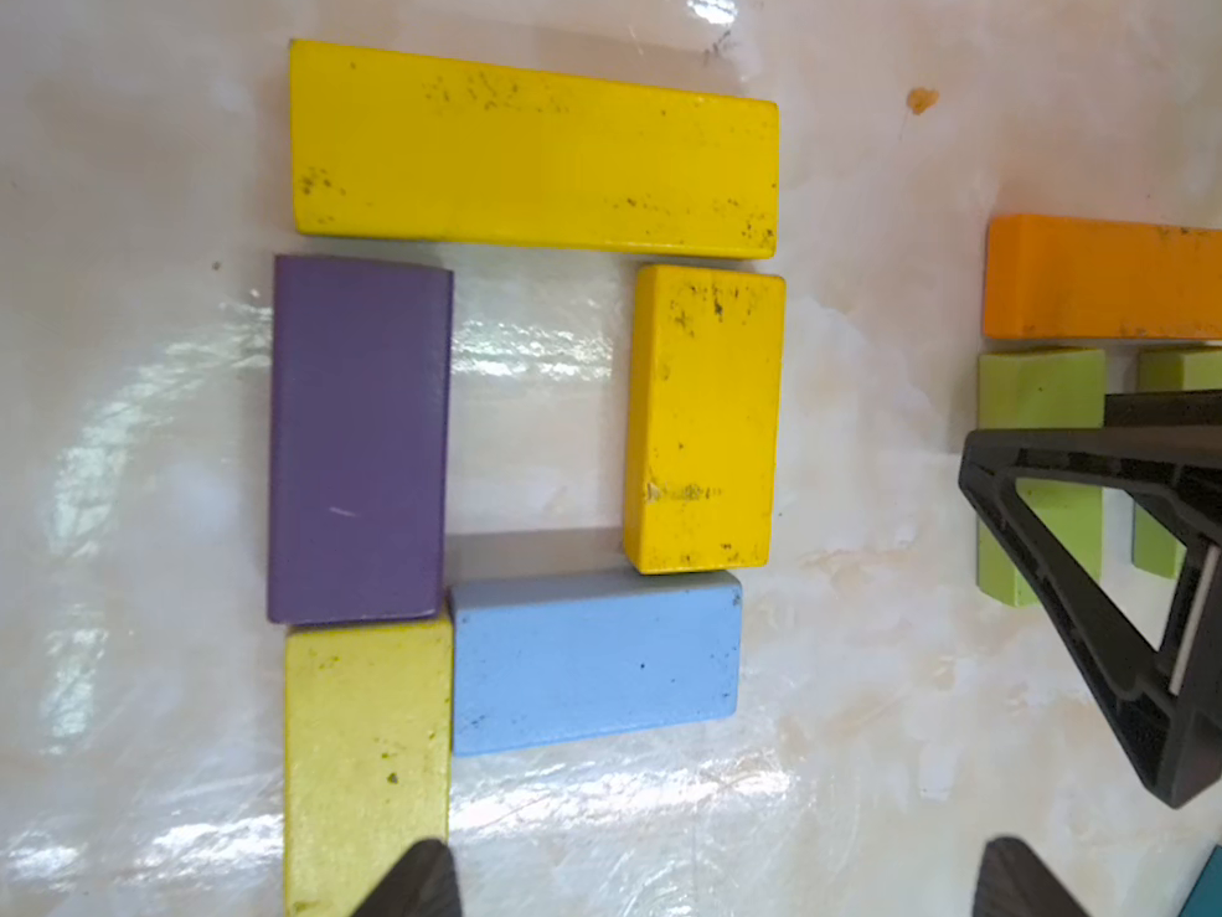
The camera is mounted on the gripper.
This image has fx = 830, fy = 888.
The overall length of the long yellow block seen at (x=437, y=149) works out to 88 mm.
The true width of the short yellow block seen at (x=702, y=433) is 31 mm.
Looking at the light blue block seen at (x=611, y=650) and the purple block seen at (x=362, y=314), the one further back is the light blue block.
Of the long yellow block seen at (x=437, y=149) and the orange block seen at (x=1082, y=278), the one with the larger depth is the orange block.
